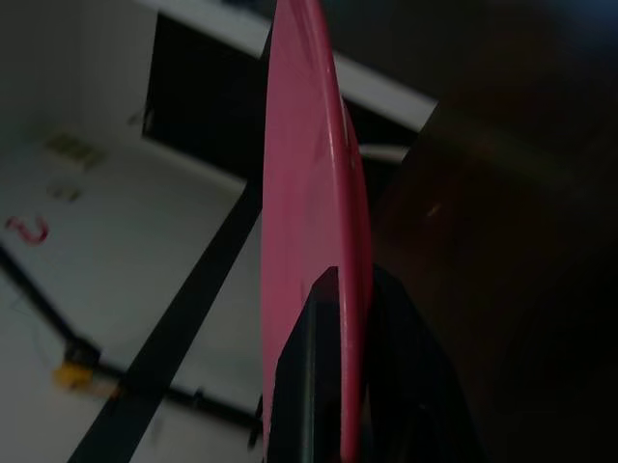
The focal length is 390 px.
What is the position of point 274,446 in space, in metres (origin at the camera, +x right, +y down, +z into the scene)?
(-0.006, 0.036, 0.065)

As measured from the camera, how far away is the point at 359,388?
2.62 inches

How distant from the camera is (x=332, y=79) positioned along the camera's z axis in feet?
0.252

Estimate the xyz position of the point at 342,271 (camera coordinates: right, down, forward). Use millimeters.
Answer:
(6, 8, 72)

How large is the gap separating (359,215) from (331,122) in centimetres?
1.8

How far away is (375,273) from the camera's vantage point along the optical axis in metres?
0.086

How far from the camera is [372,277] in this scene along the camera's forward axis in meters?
0.083

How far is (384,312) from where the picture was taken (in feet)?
0.249

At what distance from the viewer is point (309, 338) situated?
0.230 feet

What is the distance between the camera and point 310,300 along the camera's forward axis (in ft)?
0.252

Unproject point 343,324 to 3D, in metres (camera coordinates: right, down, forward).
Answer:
(0.006, 0.018, 0.070)

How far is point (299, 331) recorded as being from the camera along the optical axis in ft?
0.239

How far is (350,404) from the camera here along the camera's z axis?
65 millimetres
